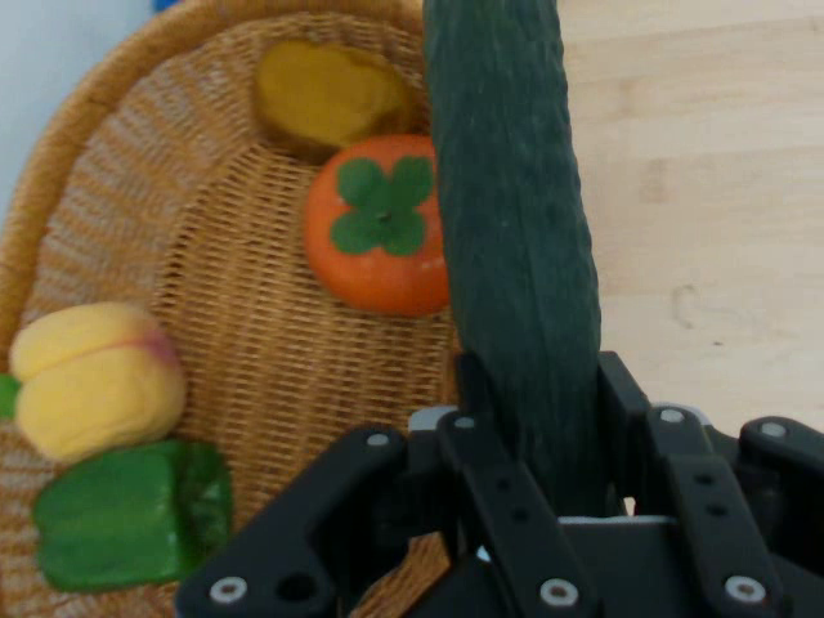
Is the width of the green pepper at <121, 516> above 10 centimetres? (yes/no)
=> No
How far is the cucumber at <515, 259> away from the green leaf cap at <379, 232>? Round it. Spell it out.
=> Seventeen centimetres
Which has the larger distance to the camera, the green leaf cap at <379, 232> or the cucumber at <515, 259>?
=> The green leaf cap
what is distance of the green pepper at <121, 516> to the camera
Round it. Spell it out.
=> Thirty-four centimetres
